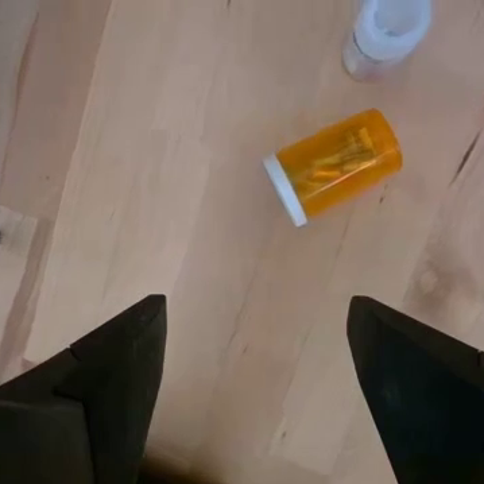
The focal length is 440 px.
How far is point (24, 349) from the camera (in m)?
0.322
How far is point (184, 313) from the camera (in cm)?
29.8
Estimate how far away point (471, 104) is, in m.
0.252
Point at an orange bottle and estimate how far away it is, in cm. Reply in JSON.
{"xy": [336, 166], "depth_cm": 23.6}
